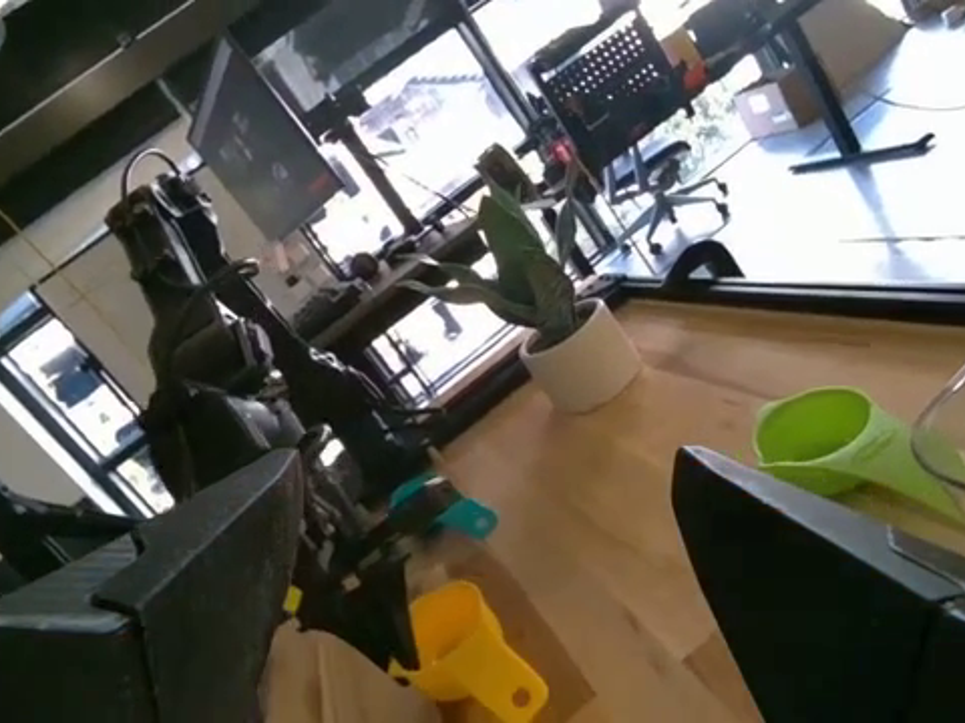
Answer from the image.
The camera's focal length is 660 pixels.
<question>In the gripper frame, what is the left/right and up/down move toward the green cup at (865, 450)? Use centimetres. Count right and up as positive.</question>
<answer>[+21, -10]</answer>
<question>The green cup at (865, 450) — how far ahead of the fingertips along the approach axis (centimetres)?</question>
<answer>20</answer>
